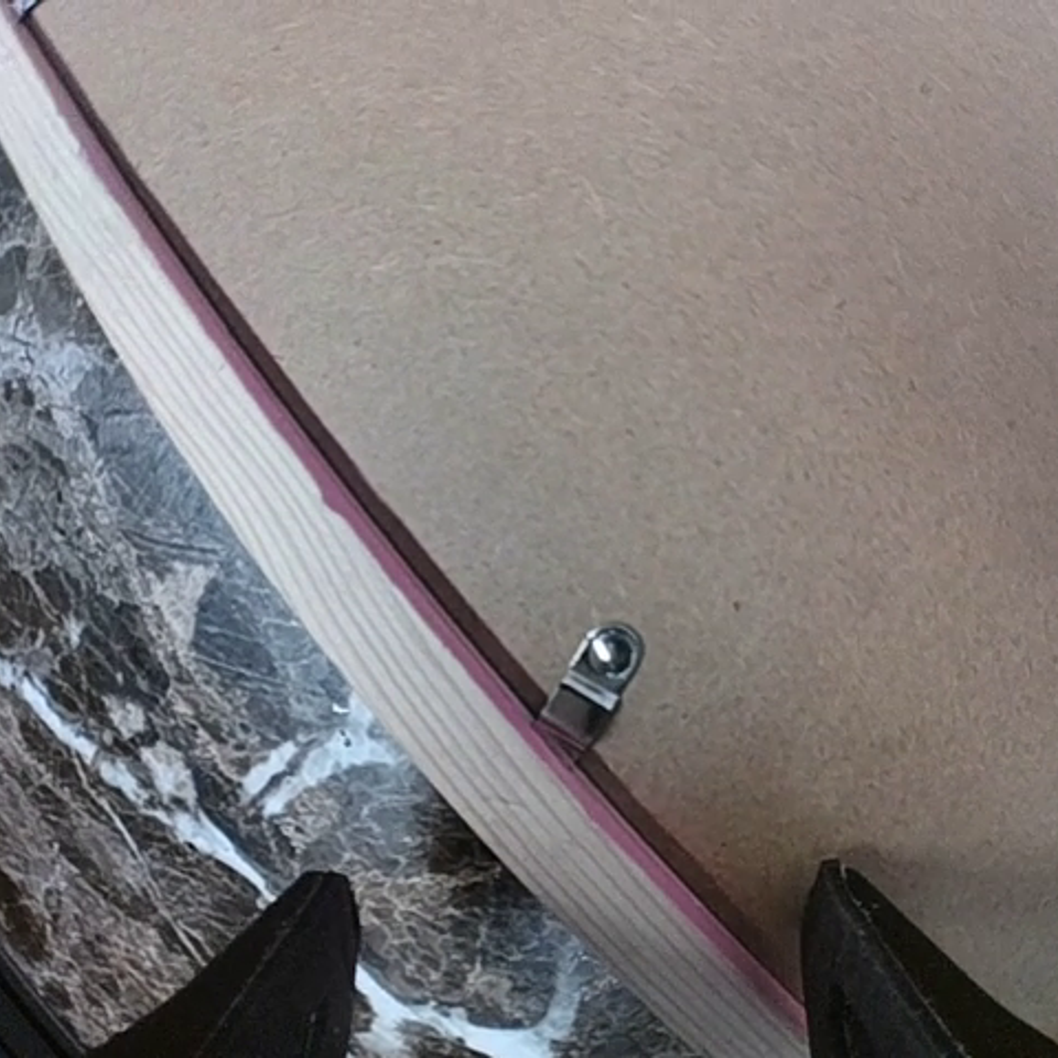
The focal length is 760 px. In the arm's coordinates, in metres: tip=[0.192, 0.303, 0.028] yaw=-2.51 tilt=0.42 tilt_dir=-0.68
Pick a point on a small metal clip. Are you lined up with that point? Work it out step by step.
Small metal clip: pixel (585, 704)
Spot straight below the gripper: (583, 901)
Offset right in the image ≈ 0.000 m
Offset up in the image ≈ 0.029 m
Image right, in the arm's axes = (cos(yaw), sin(yaw)) = (cos(-2.51), sin(-2.51)) = (-0.807, -0.590)
Image up, in the arm's axes = (-sin(yaw), cos(yaw)) = (0.590, -0.807)
Move = offset right · image right + offset up · image up = 0.000 · (-0.807, -0.590) + 0.029 · (0.590, -0.807) = (0.017, -0.023) m
Target = tip + move = (0.192, 0.303) + (0.017, -0.023) = (0.209, 0.280) m
Length of the move = √(0.017² + (-0.023)²) = 0.029 m
Lined up (within 0.02 m)? 0.029 ≥ 0.02, so no
